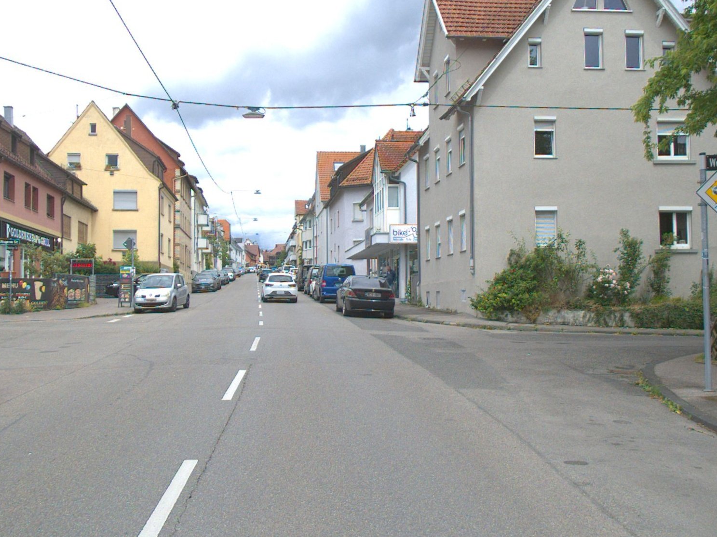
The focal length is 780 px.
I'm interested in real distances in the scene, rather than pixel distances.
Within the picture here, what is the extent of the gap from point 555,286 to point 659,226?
458 cm

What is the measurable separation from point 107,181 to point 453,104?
36567 millimetres

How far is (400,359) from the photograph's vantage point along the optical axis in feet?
47.3

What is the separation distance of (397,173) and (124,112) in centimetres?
4220

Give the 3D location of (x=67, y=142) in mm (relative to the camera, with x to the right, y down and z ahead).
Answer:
(-21972, -9055, 58078)

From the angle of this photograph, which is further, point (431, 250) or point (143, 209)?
point (143, 209)

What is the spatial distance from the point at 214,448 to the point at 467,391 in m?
4.63

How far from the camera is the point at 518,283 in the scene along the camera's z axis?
25862mm

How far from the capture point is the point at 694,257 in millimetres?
27375

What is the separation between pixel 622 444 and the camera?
24.4ft

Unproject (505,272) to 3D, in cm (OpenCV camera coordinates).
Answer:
(487, 14, 2607)

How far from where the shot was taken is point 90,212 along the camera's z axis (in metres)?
57.5

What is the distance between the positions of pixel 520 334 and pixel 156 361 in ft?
34.7

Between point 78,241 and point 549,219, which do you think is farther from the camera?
point 78,241

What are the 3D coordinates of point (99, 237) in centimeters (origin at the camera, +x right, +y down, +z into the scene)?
(-1951, -221, 5813)

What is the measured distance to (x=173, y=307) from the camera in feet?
105

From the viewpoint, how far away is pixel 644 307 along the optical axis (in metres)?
25.7

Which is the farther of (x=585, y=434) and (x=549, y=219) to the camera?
(x=549, y=219)

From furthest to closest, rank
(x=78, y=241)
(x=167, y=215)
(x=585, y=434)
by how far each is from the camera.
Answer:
(x=167, y=215) > (x=78, y=241) > (x=585, y=434)

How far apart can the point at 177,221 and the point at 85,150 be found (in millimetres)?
17296

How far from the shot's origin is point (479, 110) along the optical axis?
26.7m

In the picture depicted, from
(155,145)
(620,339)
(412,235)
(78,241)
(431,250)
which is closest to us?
(620,339)

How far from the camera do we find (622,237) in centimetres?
2636
